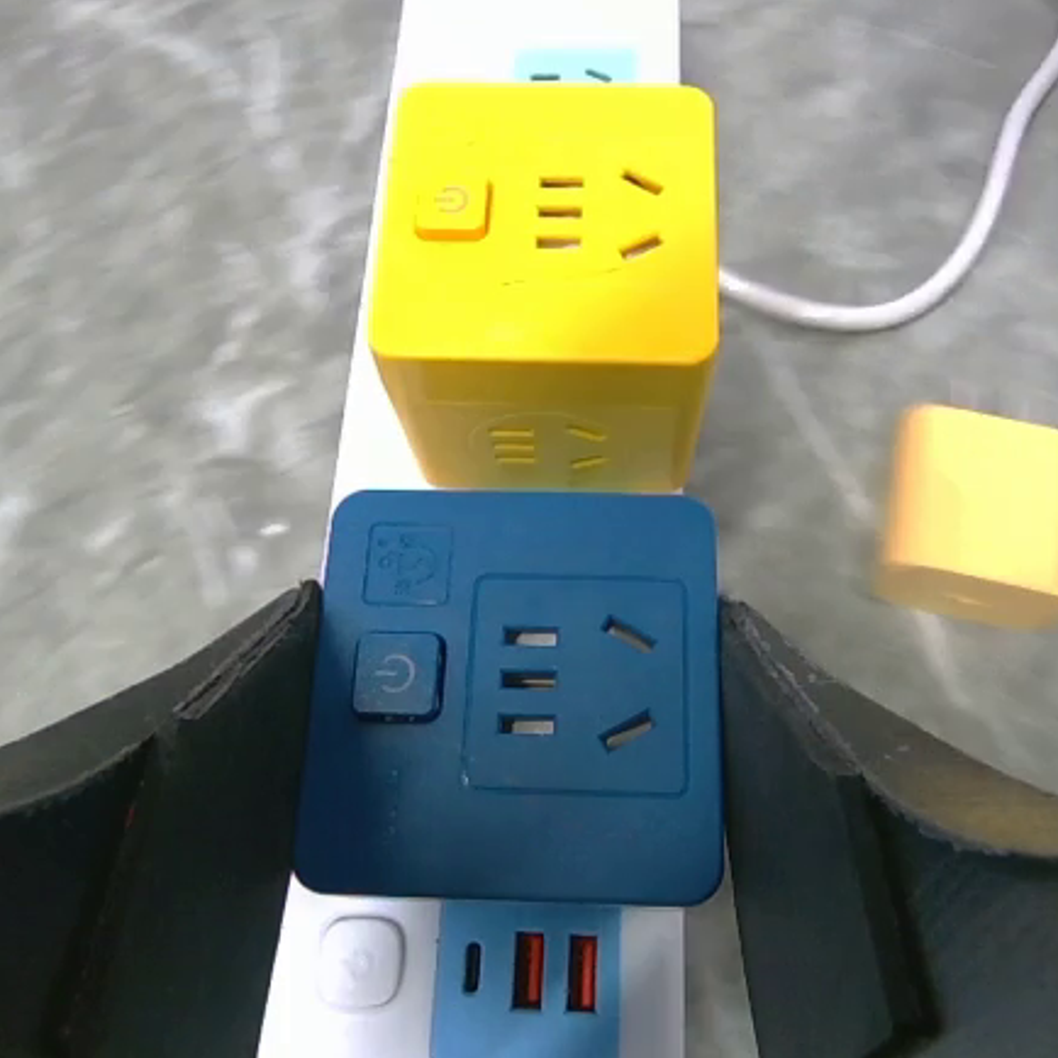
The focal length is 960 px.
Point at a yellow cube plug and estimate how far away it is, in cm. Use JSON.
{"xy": [544, 296], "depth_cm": 15.9}
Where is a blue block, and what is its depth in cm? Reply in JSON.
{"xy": [559, 776], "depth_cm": 13.0}
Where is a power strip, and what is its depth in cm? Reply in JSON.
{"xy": [496, 10], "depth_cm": 26.0}
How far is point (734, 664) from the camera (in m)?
0.126
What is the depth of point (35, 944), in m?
0.066
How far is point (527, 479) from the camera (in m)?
0.196
